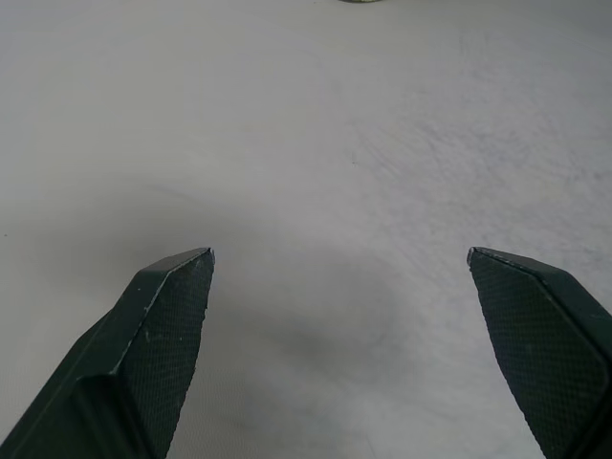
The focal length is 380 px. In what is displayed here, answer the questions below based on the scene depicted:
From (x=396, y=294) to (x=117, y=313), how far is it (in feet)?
0.350

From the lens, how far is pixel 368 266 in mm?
152

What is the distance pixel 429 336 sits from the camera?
0.139 meters

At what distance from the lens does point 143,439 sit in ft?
0.206

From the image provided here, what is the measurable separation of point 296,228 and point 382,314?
0.162 feet

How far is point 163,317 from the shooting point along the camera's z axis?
0.070 metres

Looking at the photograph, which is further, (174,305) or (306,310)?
(306,310)

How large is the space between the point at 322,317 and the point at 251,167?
3.20 inches

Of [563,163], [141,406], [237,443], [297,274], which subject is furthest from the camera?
[563,163]

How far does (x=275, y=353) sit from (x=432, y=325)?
6.0 cm

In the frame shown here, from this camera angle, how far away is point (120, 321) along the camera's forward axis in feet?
0.208

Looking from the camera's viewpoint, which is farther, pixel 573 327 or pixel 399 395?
pixel 399 395

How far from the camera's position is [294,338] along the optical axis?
0.130m

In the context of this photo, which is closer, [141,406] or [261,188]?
[141,406]

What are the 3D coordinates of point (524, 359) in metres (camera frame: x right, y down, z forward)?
(0.045, 0.026, 0.076)

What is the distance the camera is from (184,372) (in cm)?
8.0

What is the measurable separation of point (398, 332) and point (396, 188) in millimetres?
72

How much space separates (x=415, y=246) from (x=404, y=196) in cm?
2.8

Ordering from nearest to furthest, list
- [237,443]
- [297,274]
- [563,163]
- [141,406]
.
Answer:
[141,406] → [237,443] → [297,274] → [563,163]

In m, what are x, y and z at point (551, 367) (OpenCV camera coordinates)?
(0.045, 0.025, 0.068)

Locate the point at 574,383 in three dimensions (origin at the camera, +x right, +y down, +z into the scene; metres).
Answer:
(0.046, 0.026, 0.063)

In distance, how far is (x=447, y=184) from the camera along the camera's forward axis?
18.6cm

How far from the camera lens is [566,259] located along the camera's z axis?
166mm
